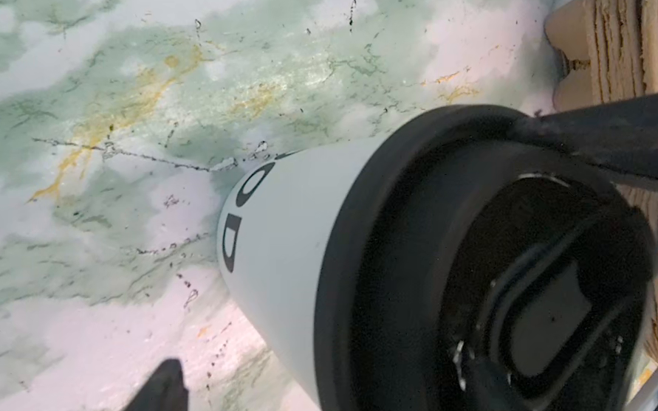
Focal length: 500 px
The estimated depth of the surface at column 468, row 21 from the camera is 10.4 in.
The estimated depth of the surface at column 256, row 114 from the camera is 7.9 in.
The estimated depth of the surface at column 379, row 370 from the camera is 4.0 in.
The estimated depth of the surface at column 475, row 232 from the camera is 4.2 in.
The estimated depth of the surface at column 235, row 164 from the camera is 7.8 in.
